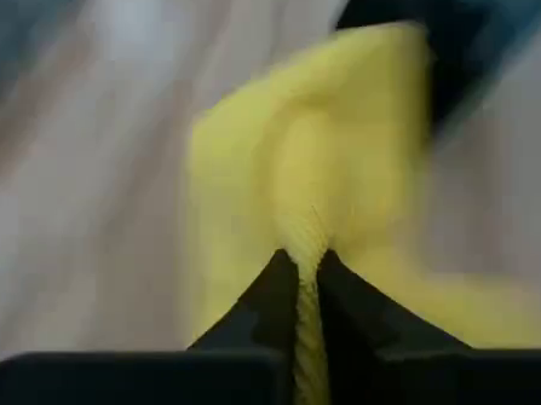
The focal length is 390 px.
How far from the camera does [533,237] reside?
197 mm

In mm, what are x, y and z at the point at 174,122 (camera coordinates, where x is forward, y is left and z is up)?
(274, 67, 56)

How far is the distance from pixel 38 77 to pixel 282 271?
33.0cm

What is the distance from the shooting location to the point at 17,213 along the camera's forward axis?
0.753ft

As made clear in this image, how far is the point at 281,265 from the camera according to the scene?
9.2cm

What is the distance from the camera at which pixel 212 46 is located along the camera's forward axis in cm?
33.8

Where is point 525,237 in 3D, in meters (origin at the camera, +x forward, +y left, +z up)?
(0.197, -0.128, -0.018)

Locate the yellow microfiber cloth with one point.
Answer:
(305, 213)

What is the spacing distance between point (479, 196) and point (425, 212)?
3.4 cm

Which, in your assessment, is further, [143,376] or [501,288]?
[501,288]

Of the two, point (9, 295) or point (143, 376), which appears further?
point (9, 295)

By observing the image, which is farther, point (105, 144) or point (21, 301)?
point (105, 144)

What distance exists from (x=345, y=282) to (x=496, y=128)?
0.721 ft

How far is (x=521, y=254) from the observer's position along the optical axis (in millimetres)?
191

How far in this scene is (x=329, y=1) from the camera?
371mm

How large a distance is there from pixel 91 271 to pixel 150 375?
186mm

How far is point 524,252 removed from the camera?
0.631 ft

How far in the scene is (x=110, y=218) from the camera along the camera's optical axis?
22.3 centimetres
